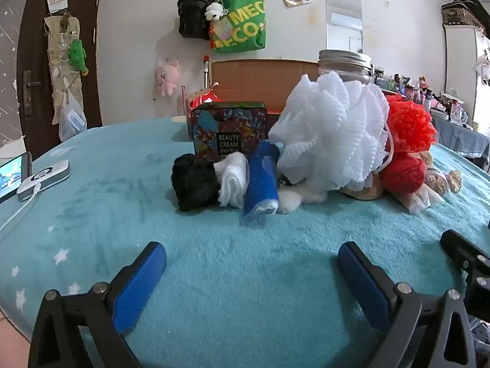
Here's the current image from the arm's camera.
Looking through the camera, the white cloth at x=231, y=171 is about 145 mm away.
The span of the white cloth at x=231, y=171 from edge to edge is 21 mm.
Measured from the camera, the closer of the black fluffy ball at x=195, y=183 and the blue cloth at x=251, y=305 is the blue cloth.
